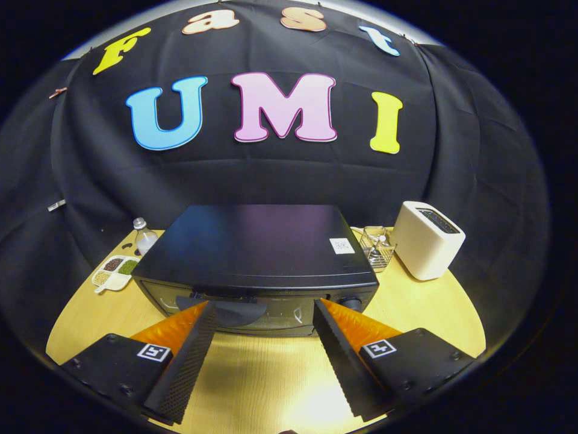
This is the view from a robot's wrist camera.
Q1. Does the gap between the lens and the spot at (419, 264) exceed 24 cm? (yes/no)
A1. yes

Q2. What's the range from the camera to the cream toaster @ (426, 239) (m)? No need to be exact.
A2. From where the picture was taken, the cream toaster @ (426, 239) is about 0.41 m away.

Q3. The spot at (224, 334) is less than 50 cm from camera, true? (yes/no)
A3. yes

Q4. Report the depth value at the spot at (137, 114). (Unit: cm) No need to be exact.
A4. The camera is separated from the spot at (137, 114) by 49 cm.

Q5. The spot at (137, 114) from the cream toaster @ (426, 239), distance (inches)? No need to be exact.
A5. The direct distance between the spot at (137, 114) and the cream toaster @ (426, 239) works out to 42 in.

